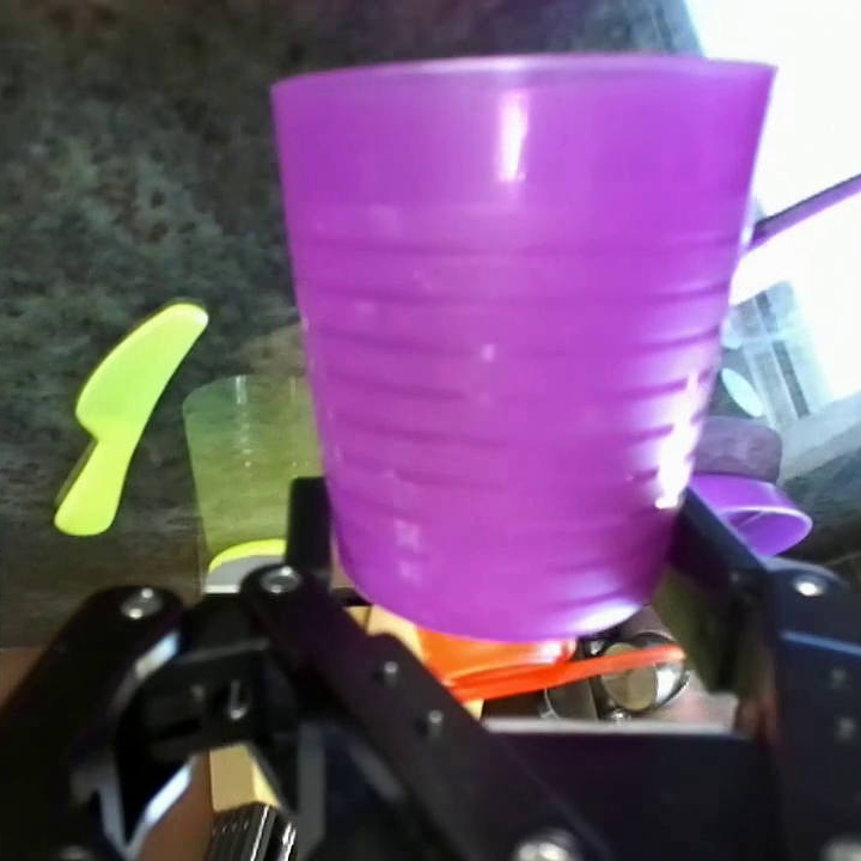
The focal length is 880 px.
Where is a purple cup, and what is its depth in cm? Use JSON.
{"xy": [520, 299], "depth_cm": 11.0}
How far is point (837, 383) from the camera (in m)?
0.340
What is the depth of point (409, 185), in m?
0.106
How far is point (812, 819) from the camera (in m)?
0.073
